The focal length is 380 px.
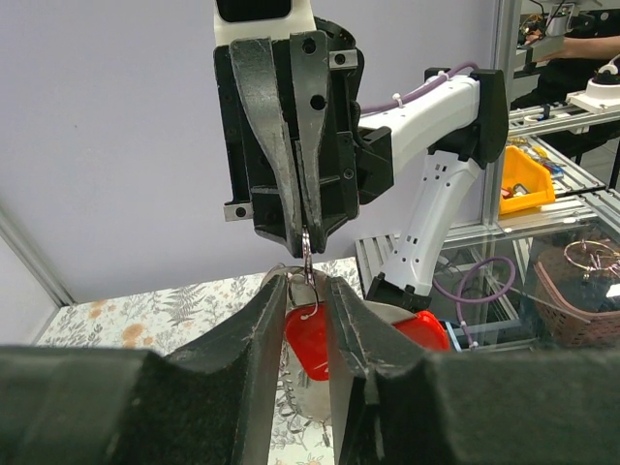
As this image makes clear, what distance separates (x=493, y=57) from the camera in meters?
0.638

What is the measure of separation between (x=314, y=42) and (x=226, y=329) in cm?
15.7

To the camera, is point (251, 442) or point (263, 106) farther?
point (263, 106)

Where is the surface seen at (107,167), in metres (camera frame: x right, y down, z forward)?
(-0.409, -0.141, 0.744)

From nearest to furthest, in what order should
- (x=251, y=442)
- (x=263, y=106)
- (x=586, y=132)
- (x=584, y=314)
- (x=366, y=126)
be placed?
(x=251, y=442)
(x=263, y=106)
(x=366, y=126)
(x=584, y=314)
(x=586, y=132)

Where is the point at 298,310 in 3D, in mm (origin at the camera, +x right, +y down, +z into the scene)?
(-5, 29, 150)

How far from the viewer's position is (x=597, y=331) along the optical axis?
22.97 inches

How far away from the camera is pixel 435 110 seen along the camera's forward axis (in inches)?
15.88

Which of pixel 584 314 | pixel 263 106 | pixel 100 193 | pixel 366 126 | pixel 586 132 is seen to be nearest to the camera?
pixel 263 106

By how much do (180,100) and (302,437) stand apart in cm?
59.5

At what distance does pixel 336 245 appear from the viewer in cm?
88.0

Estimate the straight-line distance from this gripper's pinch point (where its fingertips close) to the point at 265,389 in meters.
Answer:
0.059

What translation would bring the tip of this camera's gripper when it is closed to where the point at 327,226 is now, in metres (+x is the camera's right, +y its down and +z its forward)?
(0.012, -0.025, 0.048)

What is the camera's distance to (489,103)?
1.450 feet

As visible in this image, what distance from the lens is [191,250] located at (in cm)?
86.6

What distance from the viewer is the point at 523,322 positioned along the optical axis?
608 millimetres

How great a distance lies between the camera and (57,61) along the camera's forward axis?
0.633 metres

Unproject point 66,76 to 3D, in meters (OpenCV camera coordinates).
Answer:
(-0.427, -0.281, 0.646)

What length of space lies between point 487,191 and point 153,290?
0.803 metres

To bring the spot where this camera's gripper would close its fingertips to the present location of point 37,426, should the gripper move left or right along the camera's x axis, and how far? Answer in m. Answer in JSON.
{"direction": "left", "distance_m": 0.018}

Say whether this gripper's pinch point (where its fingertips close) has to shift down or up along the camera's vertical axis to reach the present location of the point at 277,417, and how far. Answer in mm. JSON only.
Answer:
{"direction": "down", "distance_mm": 248}

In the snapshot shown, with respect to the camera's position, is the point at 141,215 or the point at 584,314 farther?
the point at 141,215

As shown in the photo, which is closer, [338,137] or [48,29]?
[338,137]

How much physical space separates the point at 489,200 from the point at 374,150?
563 millimetres

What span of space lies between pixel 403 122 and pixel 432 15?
1.195 feet

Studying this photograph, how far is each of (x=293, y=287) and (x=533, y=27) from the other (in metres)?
0.923

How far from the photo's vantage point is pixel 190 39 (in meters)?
0.623
